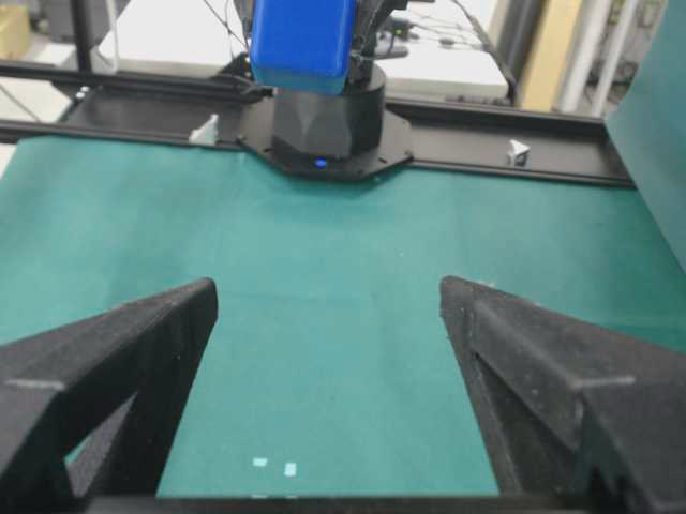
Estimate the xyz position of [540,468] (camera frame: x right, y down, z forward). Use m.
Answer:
(0.034, 0.034, 0.117)

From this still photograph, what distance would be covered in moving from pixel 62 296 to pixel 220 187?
208 mm

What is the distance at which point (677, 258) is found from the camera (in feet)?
2.172

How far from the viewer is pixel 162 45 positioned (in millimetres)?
985

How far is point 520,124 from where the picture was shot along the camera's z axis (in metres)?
0.857

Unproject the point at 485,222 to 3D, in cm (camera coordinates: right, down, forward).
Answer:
(14.6, -4.5, 69.2)

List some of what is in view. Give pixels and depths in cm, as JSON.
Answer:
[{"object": "block", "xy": [302, 43], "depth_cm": 27.8}]

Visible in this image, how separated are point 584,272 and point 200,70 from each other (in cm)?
58.8

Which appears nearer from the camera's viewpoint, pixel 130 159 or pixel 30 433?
pixel 30 433

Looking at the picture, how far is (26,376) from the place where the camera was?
0.299 ft

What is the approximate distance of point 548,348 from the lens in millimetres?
107

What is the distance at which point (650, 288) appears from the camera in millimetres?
639

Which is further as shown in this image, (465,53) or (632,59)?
(632,59)

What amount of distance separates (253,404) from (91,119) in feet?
1.444

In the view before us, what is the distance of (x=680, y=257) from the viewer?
659 millimetres

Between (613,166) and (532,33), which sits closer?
(613,166)

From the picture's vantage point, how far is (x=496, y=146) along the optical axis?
0.816 m

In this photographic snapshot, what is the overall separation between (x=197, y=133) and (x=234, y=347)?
305mm
